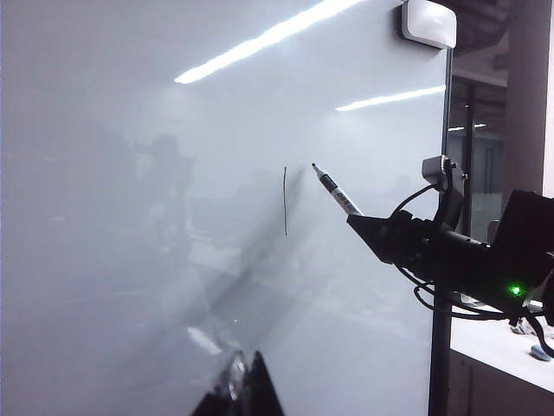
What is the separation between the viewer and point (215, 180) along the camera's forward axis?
19.59 inches

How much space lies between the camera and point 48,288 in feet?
1.32

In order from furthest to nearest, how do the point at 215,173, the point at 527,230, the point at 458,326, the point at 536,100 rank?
the point at 536,100 > the point at 458,326 > the point at 215,173 > the point at 527,230

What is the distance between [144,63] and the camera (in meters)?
0.44

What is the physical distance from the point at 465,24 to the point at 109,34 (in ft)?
9.89

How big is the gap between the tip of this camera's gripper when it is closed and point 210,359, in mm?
439

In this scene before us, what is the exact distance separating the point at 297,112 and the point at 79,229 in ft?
1.05

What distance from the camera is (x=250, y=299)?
0.53m

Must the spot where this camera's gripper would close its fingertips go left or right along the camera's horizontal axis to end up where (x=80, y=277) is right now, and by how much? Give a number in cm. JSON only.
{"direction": "left", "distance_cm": 20.5}

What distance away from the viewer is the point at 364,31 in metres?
0.63

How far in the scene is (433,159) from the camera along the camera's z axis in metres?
0.43

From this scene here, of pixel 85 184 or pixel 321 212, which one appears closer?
pixel 85 184

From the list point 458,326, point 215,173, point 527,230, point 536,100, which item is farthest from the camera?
point 536,100

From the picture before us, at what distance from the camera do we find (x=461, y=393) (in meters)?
1.58

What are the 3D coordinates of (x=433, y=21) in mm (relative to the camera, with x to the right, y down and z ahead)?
(266, -336, 706)

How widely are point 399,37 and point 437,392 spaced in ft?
2.12

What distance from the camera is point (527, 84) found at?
2.57m

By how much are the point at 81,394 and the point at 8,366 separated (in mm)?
79

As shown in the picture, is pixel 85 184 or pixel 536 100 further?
pixel 536 100

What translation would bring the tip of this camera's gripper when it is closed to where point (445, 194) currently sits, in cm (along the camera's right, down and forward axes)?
(18.1, -5.3, 32.7)

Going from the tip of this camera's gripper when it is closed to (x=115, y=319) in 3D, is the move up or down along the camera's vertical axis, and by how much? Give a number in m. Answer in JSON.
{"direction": "down", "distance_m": 0.084}

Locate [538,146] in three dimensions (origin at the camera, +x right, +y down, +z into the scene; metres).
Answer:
(1.652, -0.403, 2.563)

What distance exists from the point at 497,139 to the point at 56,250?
3.46 metres

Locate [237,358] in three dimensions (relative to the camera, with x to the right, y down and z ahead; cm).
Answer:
(-6.2, 19.7, 52.1)

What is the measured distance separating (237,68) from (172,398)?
1.360ft

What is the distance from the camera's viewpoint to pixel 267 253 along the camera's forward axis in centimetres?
54.3

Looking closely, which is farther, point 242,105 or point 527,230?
point 242,105
